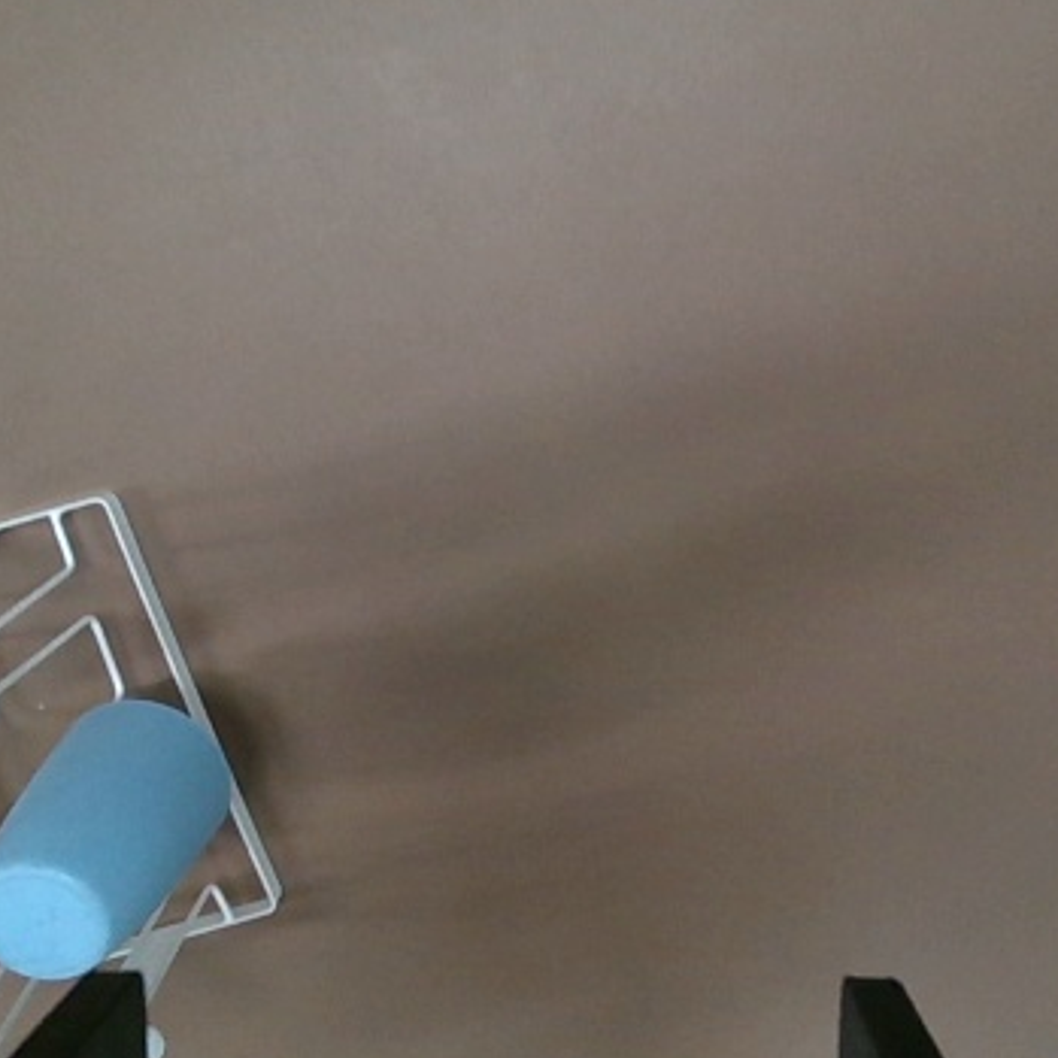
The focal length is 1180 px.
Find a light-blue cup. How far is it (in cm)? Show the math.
Position in the image: (110, 826)
Opposite edges: (3, 962), (190, 719)
Size in pixels = √((190 − 3)² + (962 − 719)²) = 307 px
Real size ≈ 13.1 cm
Distance from the camera = focal length × real size / size in pixels = 1180 × 13.1 / 307 = 50.4 cm
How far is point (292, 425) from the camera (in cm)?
53.8
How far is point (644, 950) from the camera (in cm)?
61.8
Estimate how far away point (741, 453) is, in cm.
54.5
